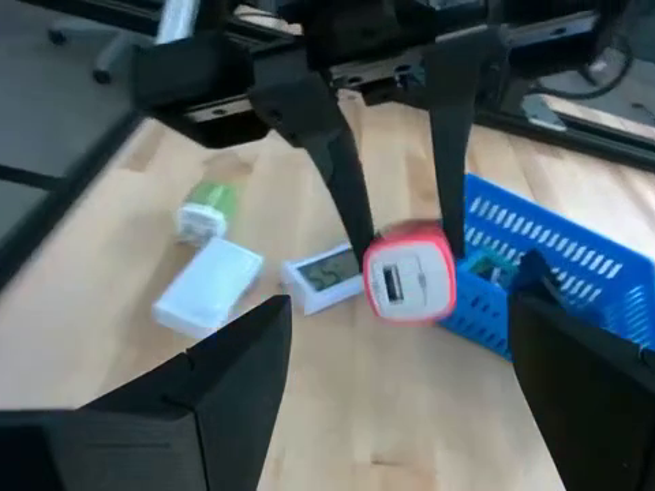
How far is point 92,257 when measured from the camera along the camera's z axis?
0.886 ft

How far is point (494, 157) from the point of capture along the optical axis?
0.48 metres

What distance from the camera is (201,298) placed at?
246 mm

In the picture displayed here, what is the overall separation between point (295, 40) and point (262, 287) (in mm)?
157

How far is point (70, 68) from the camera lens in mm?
1882

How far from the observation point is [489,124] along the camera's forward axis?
53.1cm

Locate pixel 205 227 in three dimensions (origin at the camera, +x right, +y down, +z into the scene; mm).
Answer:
(-73, -11, 277)

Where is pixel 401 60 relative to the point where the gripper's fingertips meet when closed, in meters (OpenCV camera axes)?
(0.008, -0.088, 0.058)

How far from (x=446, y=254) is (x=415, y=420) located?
136 mm

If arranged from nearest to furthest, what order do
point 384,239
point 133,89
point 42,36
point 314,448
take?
point 384,239 < point 133,89 < point 314,448 < point 42,36

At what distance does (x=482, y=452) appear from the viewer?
0.23 m

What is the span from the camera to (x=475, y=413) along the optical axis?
24.6cm

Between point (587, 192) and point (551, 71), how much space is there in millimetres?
347

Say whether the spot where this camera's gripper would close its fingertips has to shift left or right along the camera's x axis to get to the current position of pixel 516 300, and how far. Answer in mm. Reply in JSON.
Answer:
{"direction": "right", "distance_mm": 22}

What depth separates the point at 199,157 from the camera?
1.186ft

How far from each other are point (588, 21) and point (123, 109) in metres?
0.35

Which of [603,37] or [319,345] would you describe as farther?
[319,345]

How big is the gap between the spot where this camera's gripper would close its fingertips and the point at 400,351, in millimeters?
167

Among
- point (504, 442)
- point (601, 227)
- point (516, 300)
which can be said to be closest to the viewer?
point (516, 300)

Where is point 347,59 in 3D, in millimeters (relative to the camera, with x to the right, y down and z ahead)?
(8, -71, 167)

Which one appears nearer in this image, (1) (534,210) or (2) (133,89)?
(2) (133,89)

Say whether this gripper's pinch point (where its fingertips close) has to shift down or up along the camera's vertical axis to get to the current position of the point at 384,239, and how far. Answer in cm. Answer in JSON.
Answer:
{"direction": "up", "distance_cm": 2.0}

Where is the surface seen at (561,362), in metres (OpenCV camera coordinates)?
(0.043, 0.022, 0.078)

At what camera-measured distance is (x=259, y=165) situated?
37.0cm

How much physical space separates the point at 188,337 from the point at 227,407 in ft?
0.61

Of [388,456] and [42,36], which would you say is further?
[42,36]

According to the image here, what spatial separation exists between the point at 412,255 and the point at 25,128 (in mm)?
1788
